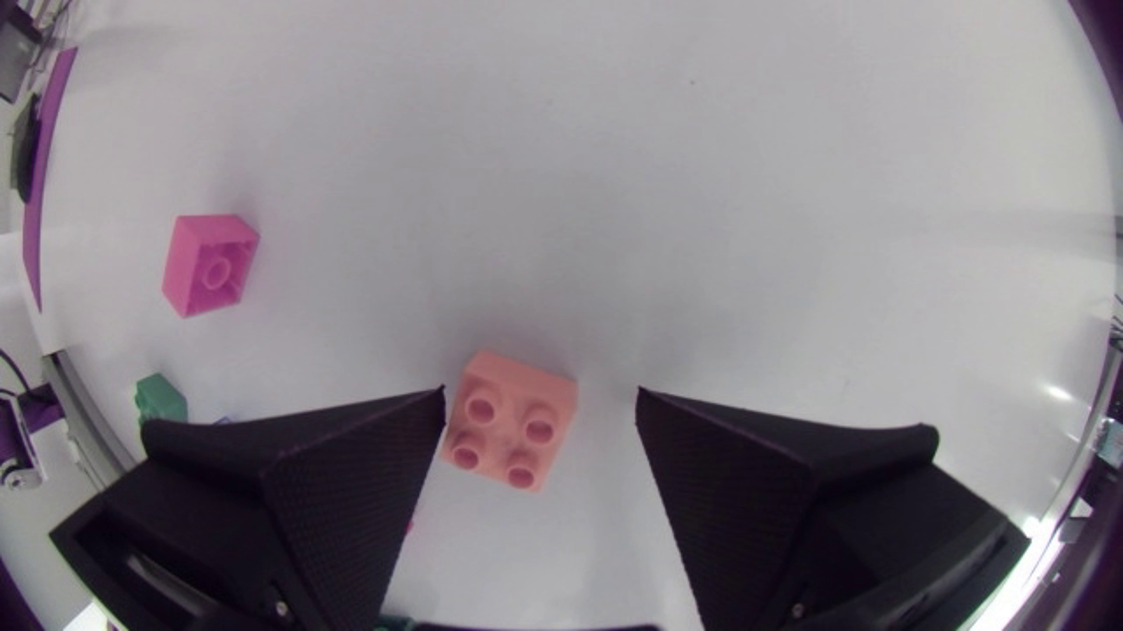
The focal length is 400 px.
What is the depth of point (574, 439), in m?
0.12
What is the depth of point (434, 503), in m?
0.13
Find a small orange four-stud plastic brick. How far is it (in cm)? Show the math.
Pixel: (511, 418)
Opposite edges: (454, 402), (562, 439)
Apparent span = √((562 - 454)² + (439 - 402)²) = 114 px
Physical span ≈ 3.0 cm
Distance from the camera = focal length · physical span / apparent span = 400 · 3.0 / 114 = 10.5 cm
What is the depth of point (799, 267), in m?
0.11
